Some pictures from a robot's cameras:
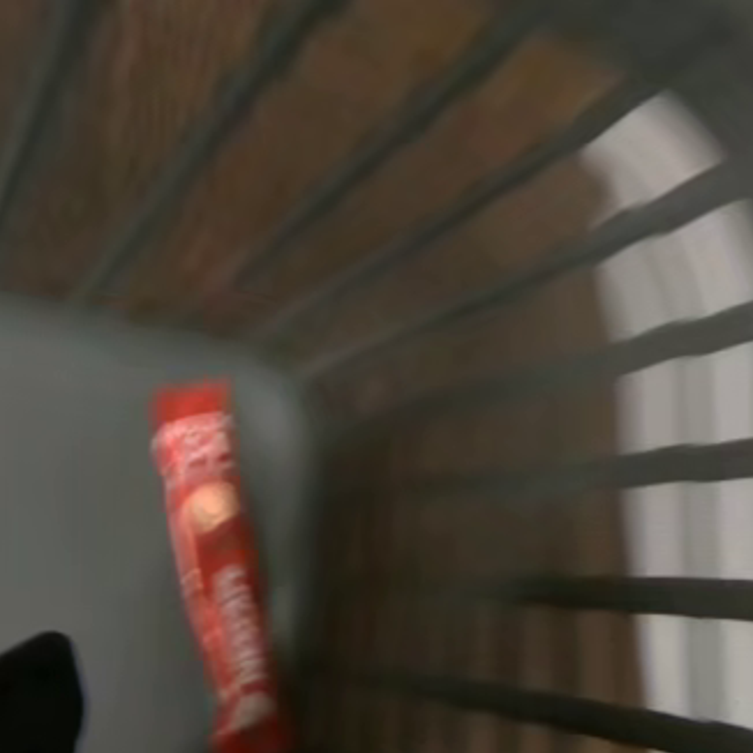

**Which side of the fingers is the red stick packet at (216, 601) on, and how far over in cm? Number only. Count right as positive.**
-8.5

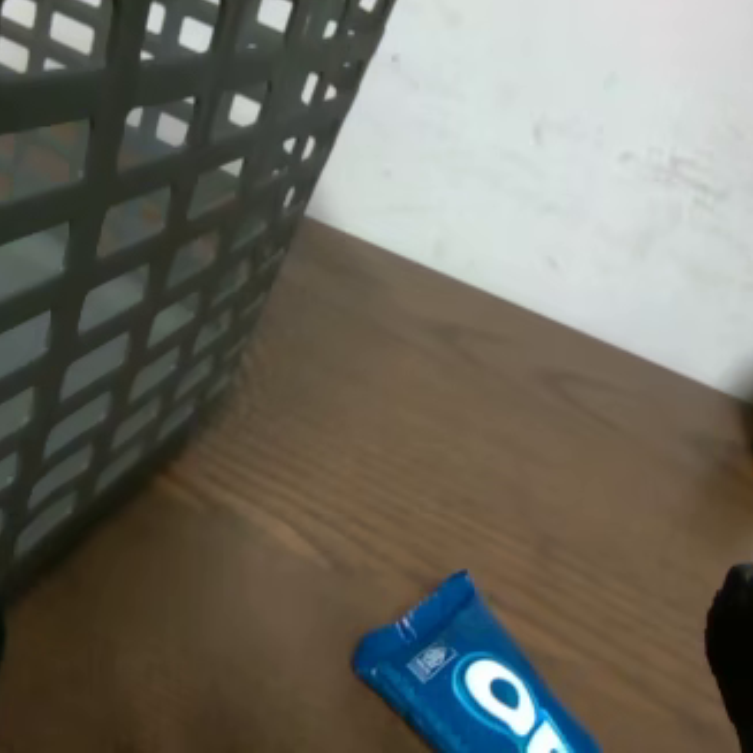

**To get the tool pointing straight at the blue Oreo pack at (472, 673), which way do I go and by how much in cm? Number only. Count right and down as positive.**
(+4.5, +15.6)

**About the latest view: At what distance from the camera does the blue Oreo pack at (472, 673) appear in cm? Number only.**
27.2

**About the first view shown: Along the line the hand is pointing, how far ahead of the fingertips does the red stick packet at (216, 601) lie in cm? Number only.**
16.5

